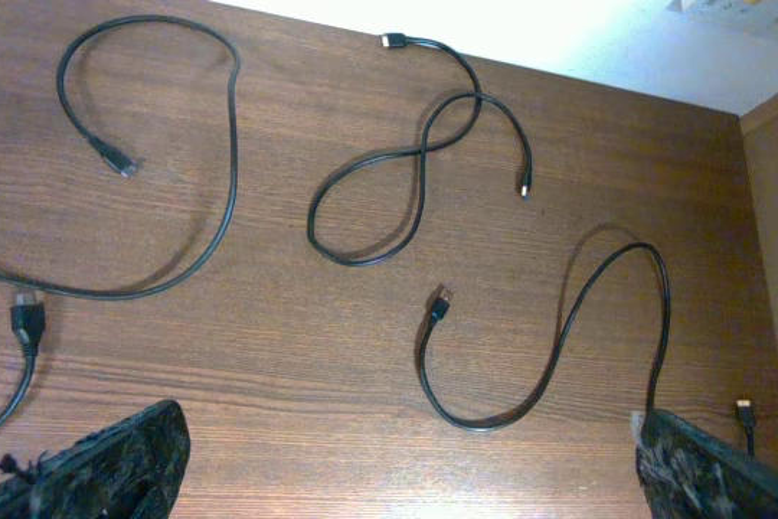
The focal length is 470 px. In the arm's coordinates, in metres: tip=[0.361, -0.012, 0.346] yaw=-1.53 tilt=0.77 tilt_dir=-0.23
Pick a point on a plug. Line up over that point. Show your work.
Plug: at (28, 315)
Spot straight below the gripper: (320, 410)
Offset right in the image ≈ -0.240 m
Offset up in the image ≈ 0.073 m
Image right, in the arm's axes = (cos(yaw), sin(yaw)) = (cos(-1.53), sin(-1.53)) = (0.041, -0.999)
Image up, in the arm's axes = (-sin(yaw), cos(yaw)) = (0.999, 0.041)
Move = offset right × image right + offset up × image up = -0.240 × (0.041, -0.999) + 0.073 × (0.999, 0.041) = (0.063, 0.243) m
New position = tip + move = (0.361, -0.012) + (0.063, 0.243) = (0.424, 0.231) m
Distance to move = √(0.063² + 0.243²) = 0.251 m
Lined up already (within 0.02 m)? 0.251 ≥ 0.02, so no
